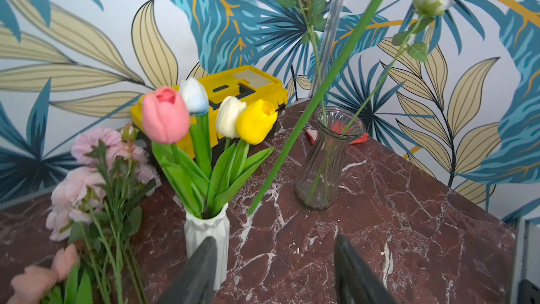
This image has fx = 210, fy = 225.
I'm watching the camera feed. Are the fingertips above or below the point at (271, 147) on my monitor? The fingertips appear below the point at (271, 147) in the camera image.
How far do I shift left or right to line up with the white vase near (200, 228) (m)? The horizontal offset in the image from the tool tip to the white vase near (200, 228) is 0.088 meters to the left.
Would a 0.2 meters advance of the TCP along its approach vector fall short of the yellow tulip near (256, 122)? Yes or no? No.
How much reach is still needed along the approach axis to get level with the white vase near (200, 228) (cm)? Looking down the gripper's axis, the fingertips are behind the white vase near (200, 228) by 11.4 centimeters.
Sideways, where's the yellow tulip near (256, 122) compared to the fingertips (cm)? The horizontal offset in the image from the tool tip to the yellow tulip near (256, 122) is 1.7 centimeters to the left.
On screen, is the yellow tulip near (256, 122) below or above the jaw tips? The yellow tulip near (256, 122) appears above the jaw tips in the shot.
